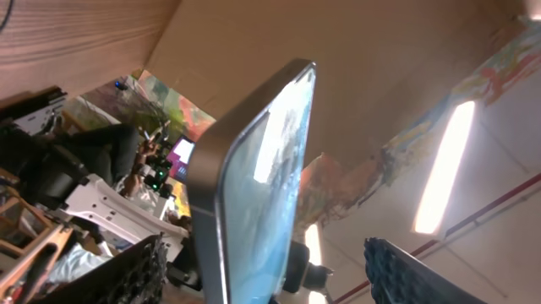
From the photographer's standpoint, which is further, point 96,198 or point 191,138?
point 191,138

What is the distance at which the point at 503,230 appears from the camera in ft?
7.332

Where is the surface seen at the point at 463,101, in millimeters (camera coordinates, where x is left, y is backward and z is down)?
(-1691, -2383, -446)

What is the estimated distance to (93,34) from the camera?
0.507 m

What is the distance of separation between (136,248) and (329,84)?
2.827 feet

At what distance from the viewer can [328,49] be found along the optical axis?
0.819m

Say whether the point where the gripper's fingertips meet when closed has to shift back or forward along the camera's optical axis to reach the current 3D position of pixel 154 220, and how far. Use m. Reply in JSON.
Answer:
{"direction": "forward", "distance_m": 0.377}

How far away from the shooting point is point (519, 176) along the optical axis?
7.229 ft

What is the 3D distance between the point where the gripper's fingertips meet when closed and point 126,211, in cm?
43.5

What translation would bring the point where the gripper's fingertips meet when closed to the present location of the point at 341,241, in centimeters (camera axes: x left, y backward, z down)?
(-83.8, -314.2, 101.7)

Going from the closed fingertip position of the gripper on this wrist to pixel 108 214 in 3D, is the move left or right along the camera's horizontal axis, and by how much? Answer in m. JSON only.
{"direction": "left", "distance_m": 0.261}

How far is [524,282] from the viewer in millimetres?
2107

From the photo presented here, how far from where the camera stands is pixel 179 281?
46.1 cm

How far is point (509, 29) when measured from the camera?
755mm

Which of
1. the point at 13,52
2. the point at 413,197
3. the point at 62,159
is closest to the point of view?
the point at 13,52

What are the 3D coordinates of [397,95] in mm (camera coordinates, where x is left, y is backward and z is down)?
(-406, -875, -182)

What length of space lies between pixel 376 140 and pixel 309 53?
38.4 centimetres

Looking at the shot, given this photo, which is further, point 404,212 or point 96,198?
point 404,212

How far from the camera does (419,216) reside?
87.32 inches

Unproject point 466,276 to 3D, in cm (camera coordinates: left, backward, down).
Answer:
(-168.7, -234.3, 107.5)

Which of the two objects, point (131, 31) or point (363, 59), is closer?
point (131, 31)

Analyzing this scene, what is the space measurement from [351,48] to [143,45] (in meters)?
0.597

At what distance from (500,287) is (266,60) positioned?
2693mm

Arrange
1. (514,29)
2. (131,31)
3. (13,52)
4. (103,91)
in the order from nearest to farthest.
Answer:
(13,52), (131,31), (514,29), (103,91)

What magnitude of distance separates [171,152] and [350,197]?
2166 mm

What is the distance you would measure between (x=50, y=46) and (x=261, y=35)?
531 millimetres

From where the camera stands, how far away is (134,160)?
5.777ft
